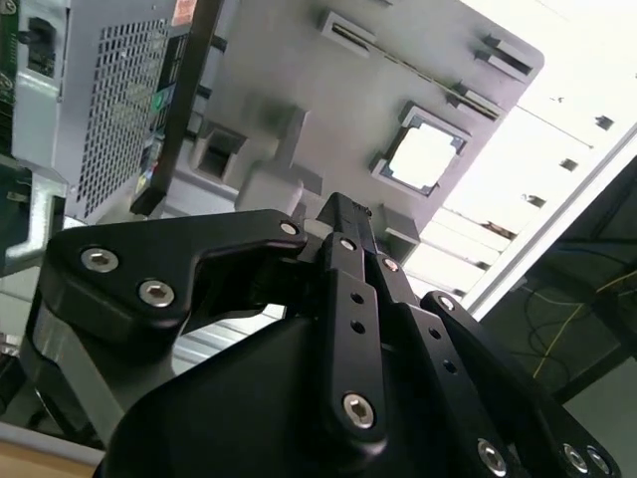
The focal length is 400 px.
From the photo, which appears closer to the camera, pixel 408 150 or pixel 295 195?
pixel 295 195

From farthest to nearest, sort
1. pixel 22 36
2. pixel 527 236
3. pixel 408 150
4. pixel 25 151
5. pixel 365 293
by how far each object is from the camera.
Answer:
pixel 527 236, pixel 408 150, pixel 25 151, pixel 22 36, pixel 365 293

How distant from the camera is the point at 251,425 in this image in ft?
0.203

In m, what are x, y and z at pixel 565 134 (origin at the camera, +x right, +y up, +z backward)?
(0.206, 0.084, -0.324)

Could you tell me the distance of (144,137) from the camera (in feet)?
0.916

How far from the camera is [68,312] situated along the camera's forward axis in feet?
0.229

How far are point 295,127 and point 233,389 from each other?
0.752 ft

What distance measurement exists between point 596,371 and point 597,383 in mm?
60

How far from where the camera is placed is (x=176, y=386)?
63 millimetres

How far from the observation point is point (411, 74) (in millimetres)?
297

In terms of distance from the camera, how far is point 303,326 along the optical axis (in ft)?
0.293

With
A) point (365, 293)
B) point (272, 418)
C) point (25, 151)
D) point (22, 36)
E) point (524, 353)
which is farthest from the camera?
point (524, 353)

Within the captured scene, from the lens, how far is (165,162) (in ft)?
1.083

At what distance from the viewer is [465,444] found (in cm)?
6.6

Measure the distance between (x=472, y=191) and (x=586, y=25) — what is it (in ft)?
0.473

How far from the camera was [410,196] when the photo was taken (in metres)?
0.349

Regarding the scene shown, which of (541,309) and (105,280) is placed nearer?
(105,280)

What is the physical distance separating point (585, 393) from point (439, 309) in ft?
6.574

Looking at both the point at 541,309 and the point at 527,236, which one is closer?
the point at 527,236

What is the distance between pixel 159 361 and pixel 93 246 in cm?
2.6

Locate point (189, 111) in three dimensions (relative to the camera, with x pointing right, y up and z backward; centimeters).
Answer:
(-10.1, 9.9, -31.1)

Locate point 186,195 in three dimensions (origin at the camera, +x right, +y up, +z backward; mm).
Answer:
(-121, 37, -365)

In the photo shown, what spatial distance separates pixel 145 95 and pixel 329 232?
178mm
